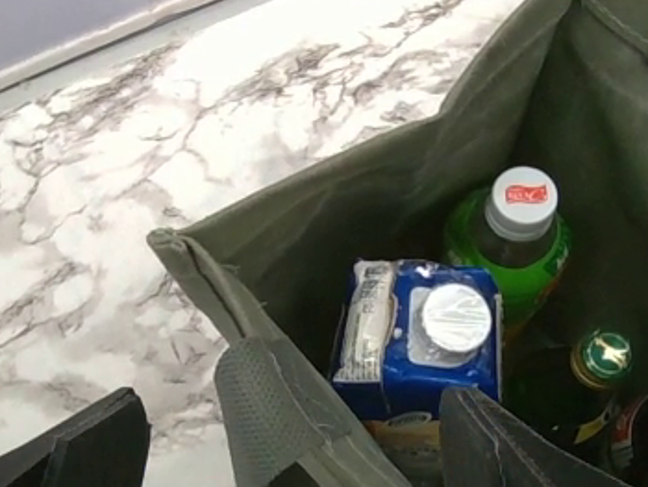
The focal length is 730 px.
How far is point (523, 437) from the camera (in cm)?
11.0
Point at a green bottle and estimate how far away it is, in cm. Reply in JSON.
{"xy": [561, 393], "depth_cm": 37.7}
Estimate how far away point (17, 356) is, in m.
0.552
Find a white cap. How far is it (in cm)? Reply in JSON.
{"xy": [524, 199], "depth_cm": 32.5}
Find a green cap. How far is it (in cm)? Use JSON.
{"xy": [602, 356], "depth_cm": 33.3}
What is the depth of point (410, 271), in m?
0.299
